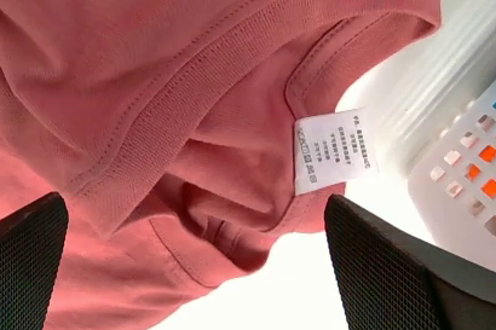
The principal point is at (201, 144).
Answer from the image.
Q: What is the position of the white tag in cm, measured from the camera along the axes x right, y down, z forward?
A: [4.7, 0.0, 16.8]
